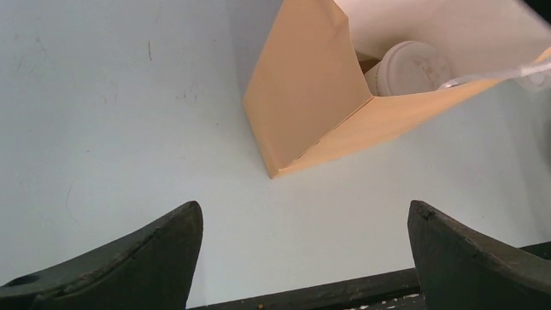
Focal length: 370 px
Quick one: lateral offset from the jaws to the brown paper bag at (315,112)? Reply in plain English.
That's 8 mm to the right.
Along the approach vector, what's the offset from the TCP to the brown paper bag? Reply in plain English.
143 mm in the pointing direction.
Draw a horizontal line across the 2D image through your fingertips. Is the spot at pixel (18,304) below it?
Yes.
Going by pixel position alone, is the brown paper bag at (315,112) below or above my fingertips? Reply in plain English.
In the photo, the brown paper bag at (315,112) is above the fingertips.
